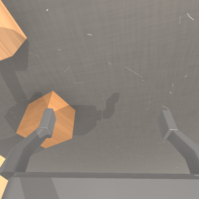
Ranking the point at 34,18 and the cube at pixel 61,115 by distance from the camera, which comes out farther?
the cube at pixel 61,115
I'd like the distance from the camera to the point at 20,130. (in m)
0.206 m
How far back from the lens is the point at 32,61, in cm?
19.3 cm
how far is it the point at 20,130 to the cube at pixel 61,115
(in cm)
5.9 cm
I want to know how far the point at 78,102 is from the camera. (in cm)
24.9 cm
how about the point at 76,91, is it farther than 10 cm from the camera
yep
